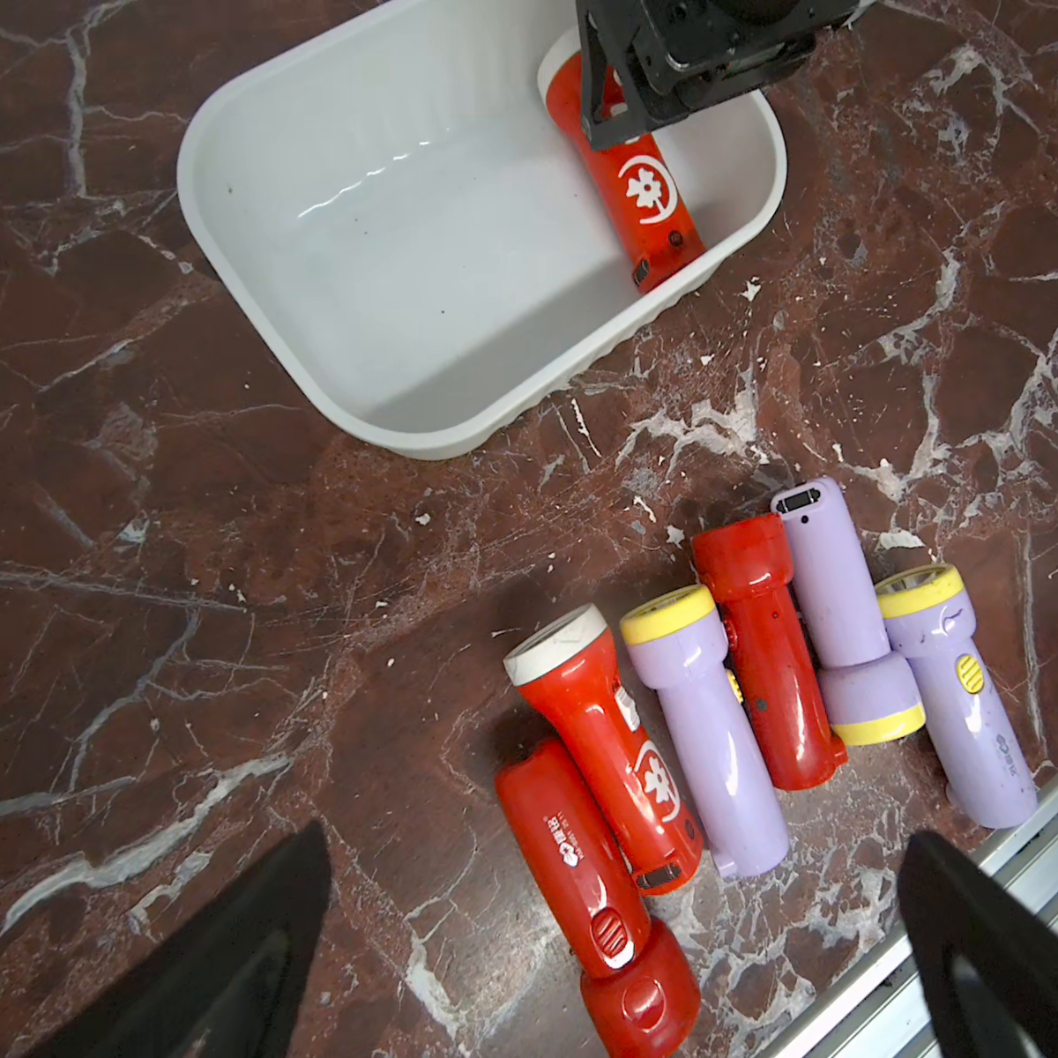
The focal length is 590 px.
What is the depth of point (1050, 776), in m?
0.33
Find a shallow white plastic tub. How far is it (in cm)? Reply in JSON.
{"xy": [406, 236], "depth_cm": 30.3}
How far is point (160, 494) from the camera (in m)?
0.27
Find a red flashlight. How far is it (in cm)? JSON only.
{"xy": [741, 556], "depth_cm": 27.3}
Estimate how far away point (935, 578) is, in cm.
28.8
